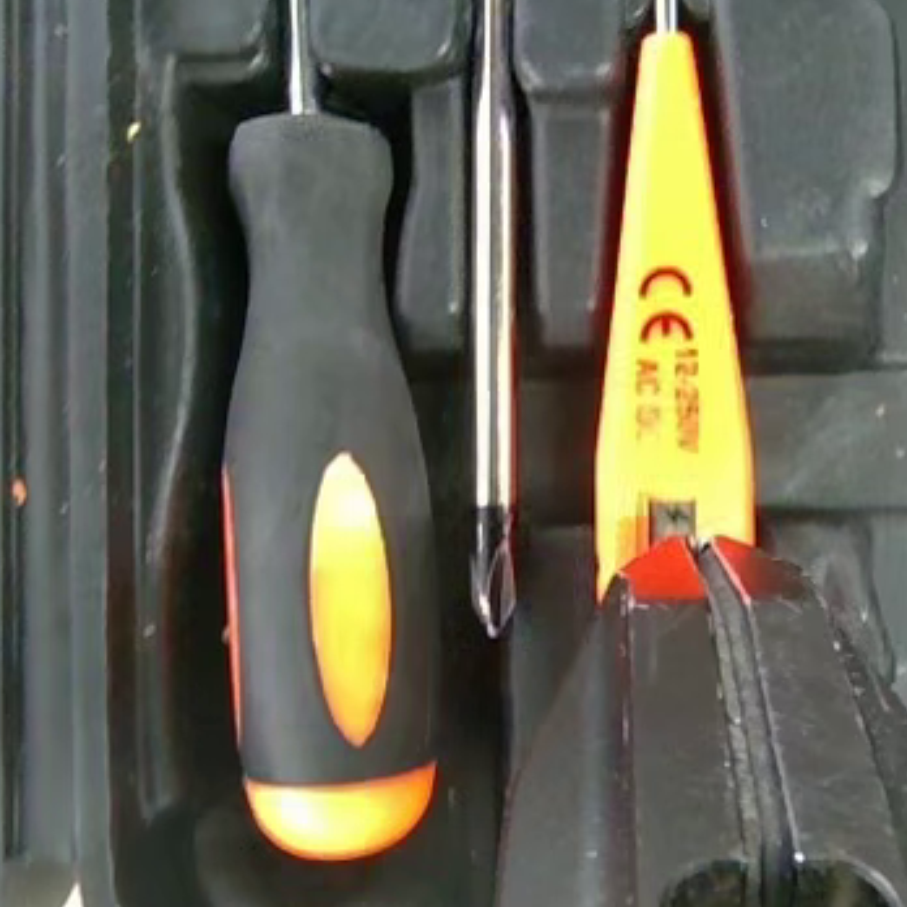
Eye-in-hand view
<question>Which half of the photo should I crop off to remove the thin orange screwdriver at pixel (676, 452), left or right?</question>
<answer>right</answer>
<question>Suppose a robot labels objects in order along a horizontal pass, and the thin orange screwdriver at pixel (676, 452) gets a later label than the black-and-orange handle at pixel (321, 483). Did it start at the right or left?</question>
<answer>left</answer>
